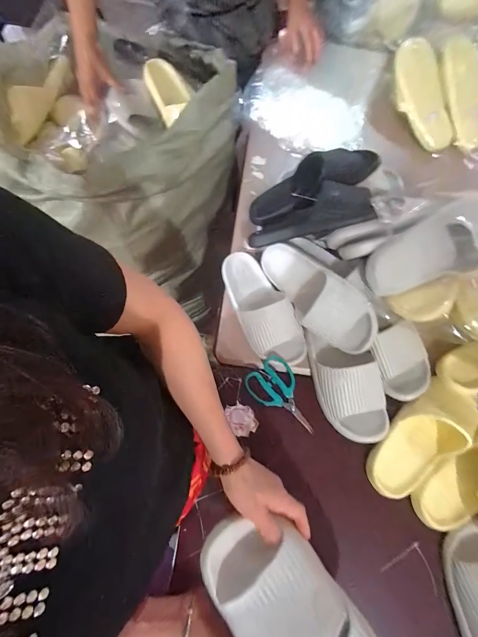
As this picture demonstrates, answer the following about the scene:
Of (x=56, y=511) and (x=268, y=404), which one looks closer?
(x=56, y=511)

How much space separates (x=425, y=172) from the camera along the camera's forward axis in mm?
702

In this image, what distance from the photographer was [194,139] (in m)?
0.613

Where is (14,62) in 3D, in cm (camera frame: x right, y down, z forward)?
(-57.6, -65.8, 72.6)

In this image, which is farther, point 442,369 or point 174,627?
point 442,369

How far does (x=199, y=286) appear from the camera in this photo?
1.050 metres

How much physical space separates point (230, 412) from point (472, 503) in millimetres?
446

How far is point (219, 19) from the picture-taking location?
674mm

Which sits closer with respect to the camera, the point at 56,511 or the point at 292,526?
the point at 56,511

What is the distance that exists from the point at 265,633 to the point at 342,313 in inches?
16.16

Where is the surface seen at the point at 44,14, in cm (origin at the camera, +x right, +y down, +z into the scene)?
(-47.5, -73.9, 68.7)

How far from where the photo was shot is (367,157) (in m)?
0.567

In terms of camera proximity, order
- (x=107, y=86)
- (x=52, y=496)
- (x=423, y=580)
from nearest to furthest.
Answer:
(x=52, y=496), (x=423, y=580), (x=107, y=86)

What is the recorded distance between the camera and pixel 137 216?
2.111 feet

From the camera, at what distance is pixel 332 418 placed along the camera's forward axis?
516 mm

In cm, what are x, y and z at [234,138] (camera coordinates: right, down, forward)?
(-1.1, -48.2, 75.7)

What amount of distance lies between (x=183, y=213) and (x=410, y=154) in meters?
0.588

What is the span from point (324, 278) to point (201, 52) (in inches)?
27.84

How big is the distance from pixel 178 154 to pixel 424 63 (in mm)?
609

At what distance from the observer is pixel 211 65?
0.711 m

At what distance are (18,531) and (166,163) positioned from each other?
24.92 inches

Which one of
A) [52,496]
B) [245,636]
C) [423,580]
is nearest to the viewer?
[52,496]

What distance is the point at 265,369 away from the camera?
0.554 meters
